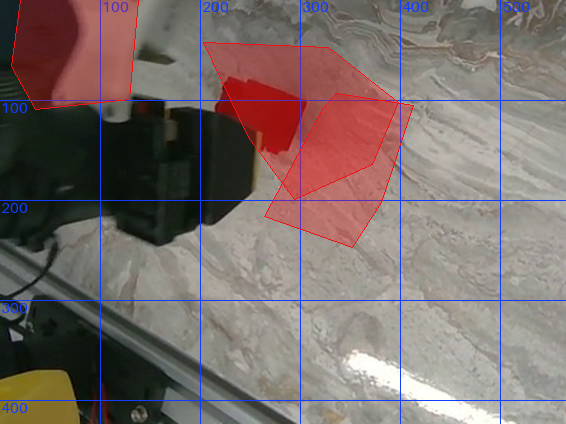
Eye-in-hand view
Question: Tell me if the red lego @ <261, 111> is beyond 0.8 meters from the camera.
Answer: No

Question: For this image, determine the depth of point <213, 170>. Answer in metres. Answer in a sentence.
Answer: From the lens, point <213, 170> is about 0.282 meters away.

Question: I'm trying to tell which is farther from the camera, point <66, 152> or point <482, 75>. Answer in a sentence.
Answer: Comparing point <482, 75> and point <66, 152>, the more distant object is point <482, 75>.

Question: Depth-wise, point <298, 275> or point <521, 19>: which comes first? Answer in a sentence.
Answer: Of point <521, 19> and point <298, 275>, the one nearer the lens is point <521, 19>.

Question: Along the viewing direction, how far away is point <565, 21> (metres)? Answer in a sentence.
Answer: The z-distance from the camera to point <565, 21> is 0.285 meters.

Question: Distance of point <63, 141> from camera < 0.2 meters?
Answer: No

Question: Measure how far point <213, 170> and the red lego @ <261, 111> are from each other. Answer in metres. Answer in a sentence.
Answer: Point <213, 170> and the red lego @ <261, 111> sit about 0.103 meters from each other.

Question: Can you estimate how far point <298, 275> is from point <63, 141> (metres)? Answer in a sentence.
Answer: The distance separating point <63, 141> and point <298, 275> is roughly 0.195 meters.

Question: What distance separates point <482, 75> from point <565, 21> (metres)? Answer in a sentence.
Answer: The distance of point <482, 75> from point <565, 21> is about 0.051 meters.

